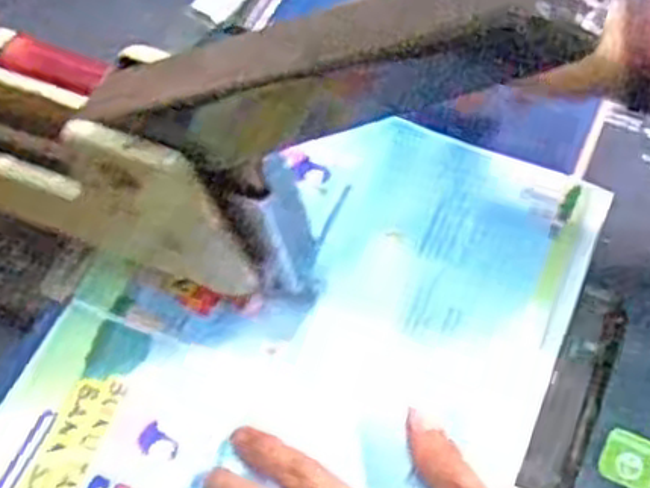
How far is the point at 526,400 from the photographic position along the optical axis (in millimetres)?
433

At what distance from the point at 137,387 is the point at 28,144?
128mm

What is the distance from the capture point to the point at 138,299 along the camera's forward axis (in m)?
0.477

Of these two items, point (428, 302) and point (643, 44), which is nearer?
point (643, 44)

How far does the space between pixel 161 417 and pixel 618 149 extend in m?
0.275

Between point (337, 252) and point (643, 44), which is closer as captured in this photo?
point (643, 44)

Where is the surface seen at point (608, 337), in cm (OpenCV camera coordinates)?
(13.3, 4.4, 44.7)

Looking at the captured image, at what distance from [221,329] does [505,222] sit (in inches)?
5.79

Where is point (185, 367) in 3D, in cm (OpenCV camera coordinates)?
(-6.2, 5.5, 45.5)

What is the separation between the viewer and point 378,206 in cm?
49.5

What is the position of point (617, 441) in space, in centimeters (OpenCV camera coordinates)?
(13.5, 9.1, 44.3)

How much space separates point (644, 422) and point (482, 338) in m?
0.085

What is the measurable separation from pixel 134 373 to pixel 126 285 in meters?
0.046

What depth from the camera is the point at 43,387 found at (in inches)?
18.18

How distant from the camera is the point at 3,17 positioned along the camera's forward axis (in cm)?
62.0

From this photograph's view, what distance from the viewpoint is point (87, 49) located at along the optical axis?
2.017 feet

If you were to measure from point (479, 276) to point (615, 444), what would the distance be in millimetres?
100

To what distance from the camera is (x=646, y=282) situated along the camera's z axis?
47.5 cm

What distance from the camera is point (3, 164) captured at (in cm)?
43.4

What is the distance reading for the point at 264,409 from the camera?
0.443m
